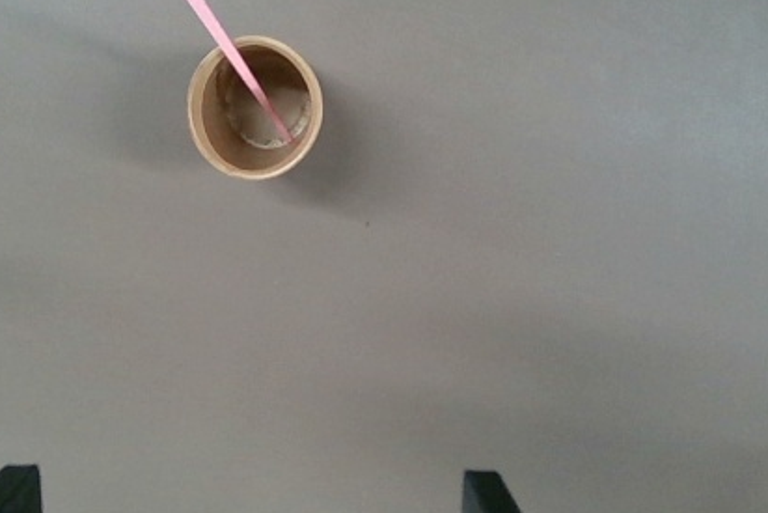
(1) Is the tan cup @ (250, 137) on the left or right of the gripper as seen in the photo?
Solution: Left
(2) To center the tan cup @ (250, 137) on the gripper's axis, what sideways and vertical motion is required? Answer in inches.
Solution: Left: 1.1 inches, up: 3.2 inches
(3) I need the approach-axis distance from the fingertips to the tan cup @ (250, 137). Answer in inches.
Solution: 15.3 inches
